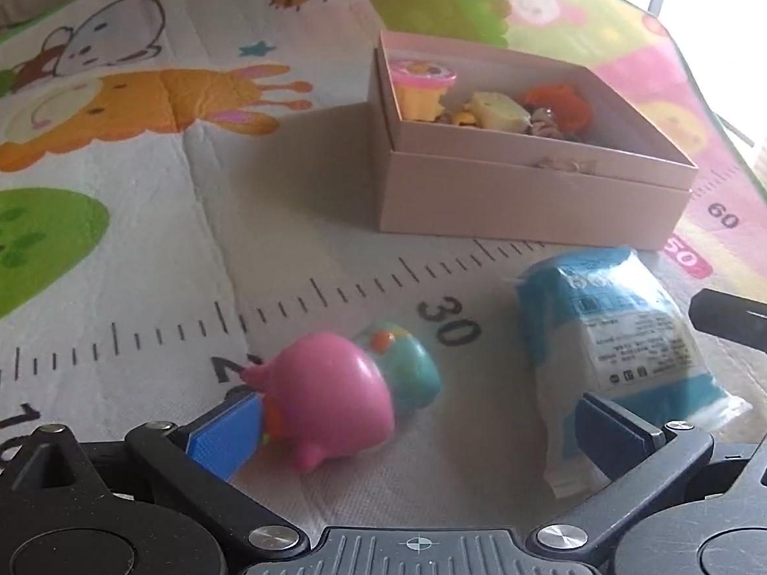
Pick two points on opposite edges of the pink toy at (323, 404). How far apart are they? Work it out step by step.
True size ≈ 4.3 cm
Endpoints: (297, 339), (345, 455)
Apparent size = √((345 - 297)² + (455 - 339)²) = 126 px
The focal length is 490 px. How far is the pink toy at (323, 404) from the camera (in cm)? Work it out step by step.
Distance from the camera = focal length · true size / apparent size = 490 · 4.3 / 126 = 16.7 cm
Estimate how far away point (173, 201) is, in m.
0.266
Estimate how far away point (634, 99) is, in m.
0.482
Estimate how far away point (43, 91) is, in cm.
36.9
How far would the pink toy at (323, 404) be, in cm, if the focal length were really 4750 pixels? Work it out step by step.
Distance from the camera = focal length · true size / apparent size = 4750 · 4.3 / 126 = 162.1 cm
